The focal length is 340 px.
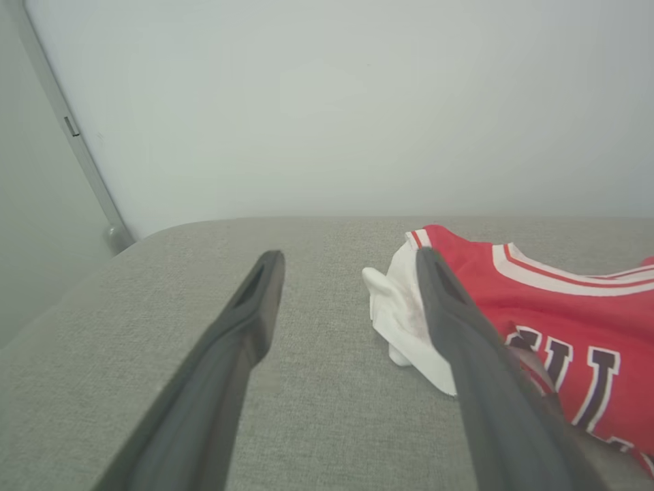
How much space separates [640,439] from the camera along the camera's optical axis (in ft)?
0.429

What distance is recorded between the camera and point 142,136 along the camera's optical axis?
0.647 metres

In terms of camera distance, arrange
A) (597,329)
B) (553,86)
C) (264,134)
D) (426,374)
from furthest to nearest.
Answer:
(264,134), (553,86), (426,374), (597,329)

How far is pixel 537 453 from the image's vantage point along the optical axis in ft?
0.157

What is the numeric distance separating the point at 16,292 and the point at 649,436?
79.7 centimetres

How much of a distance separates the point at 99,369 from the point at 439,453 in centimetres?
24.2

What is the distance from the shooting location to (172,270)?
1.198 ft

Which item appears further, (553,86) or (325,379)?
(553,86)

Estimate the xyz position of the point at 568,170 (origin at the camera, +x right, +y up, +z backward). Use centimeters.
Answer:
(38.9, 12.1, -48.8)

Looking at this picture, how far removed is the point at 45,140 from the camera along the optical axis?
61.7cm

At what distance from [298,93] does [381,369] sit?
0.463 metres

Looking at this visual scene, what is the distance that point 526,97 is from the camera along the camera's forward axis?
1.483ft

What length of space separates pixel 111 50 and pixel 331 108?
387 mm

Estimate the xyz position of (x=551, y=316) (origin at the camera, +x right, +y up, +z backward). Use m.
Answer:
(0.124, -0.039, -0.171)

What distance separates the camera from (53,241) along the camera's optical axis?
2.101 ft

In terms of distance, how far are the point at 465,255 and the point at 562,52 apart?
0.388m

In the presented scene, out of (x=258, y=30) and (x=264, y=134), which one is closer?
(x=258, y=30)

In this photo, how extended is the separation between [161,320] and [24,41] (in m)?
0.614

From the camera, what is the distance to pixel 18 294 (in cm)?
58.4

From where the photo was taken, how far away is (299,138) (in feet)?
1.881

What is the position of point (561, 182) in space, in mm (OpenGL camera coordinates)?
(384, 104, -499)

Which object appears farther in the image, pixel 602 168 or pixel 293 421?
pixel 602 168

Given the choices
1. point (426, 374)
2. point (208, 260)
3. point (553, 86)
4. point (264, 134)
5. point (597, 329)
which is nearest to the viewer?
point (597, 329)
